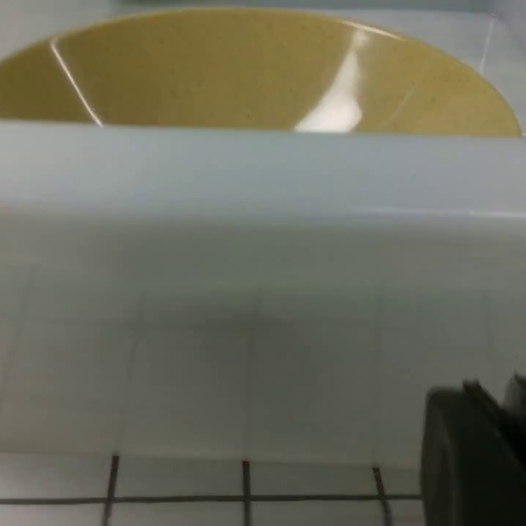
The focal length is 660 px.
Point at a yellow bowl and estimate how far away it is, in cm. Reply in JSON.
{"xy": [238, 66], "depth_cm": 35.2}
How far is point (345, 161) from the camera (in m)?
0.13
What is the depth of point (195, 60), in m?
0.35
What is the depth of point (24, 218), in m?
0.13
